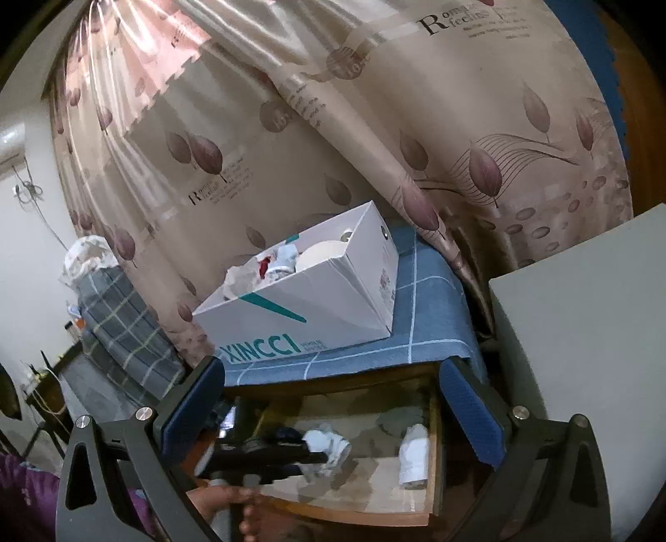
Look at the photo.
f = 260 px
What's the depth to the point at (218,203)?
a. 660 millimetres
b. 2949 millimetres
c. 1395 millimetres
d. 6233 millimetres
a
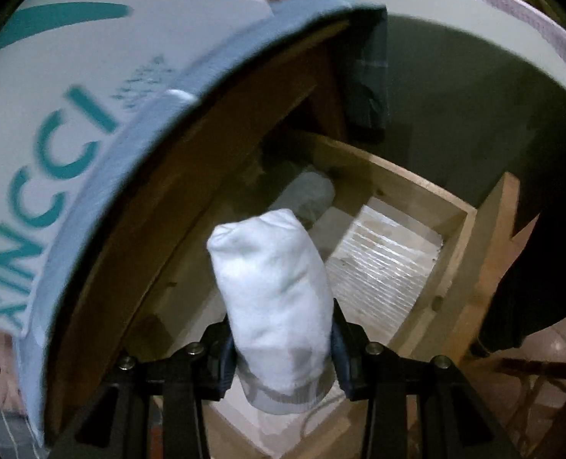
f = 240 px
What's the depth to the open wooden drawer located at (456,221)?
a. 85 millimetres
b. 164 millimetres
b
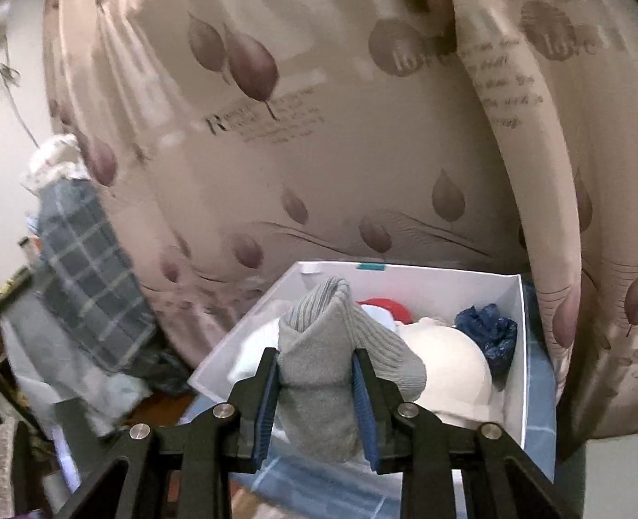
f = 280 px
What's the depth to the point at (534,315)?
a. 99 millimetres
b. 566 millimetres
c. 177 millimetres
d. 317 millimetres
d
